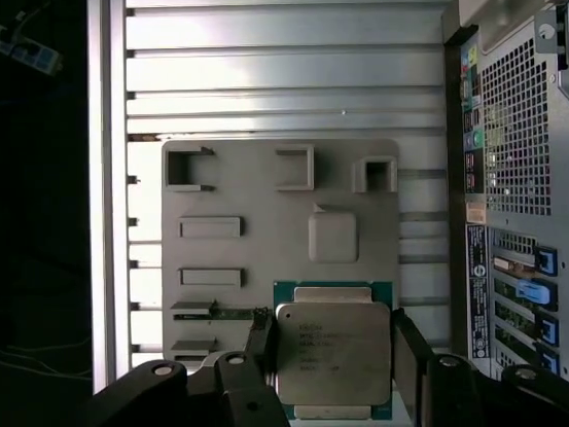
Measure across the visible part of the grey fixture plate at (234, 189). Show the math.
Physical span ≈ 21.6 cm
Opposite edges: (162, 251), (397, 250)
Span in pixels = √((397 − 162)² + (251 − 250)²) = 235 px
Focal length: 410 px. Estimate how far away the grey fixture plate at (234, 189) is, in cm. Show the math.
Distance from the camera = focal length × physical span ÷ span in pixels = 410 × 21.6 ÷ 235 = 37.7 cm
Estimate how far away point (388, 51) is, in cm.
38.0
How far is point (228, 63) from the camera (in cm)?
38.2
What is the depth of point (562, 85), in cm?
22.6
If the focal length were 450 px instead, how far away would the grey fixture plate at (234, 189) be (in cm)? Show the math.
Distance from the camera = focal length × physical span ÷ span in pixels = 450 × 21.6 ÷ 235 = 41.4 cm
